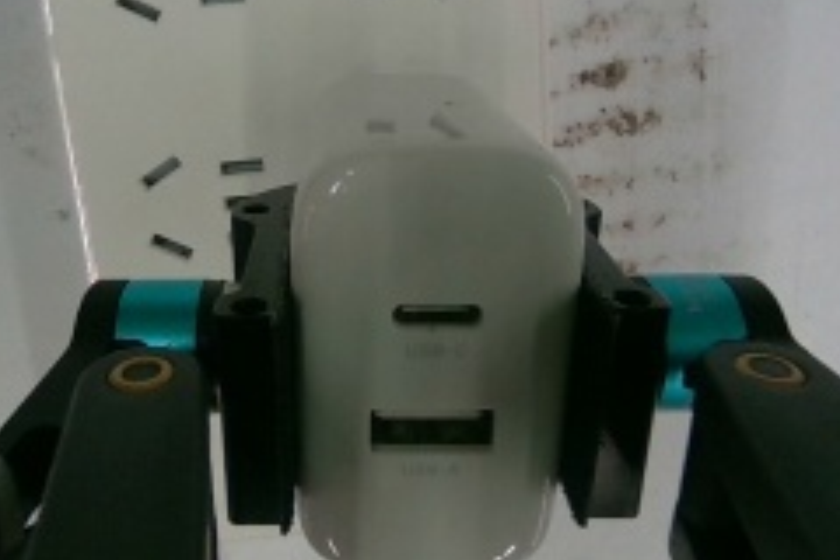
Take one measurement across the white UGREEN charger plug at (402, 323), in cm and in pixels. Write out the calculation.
Actual size ≈ 2.9 cm
Edge pixels: (302, 323), (572, 323)
Size in the image = 572 - 302 = 270 px
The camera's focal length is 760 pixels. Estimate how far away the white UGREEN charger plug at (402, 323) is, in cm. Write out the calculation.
Distance = focal length * actual size / size in the image = 760 * 2.9 / 270 = 8.2 cm
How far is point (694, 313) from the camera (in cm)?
8.5
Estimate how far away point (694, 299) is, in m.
0.086
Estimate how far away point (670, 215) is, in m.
0.170
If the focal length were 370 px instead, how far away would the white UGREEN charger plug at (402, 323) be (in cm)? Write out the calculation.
Distance = focal length * actual size / size in the image = 370 * 2.9 / 270 = 4.0 cm
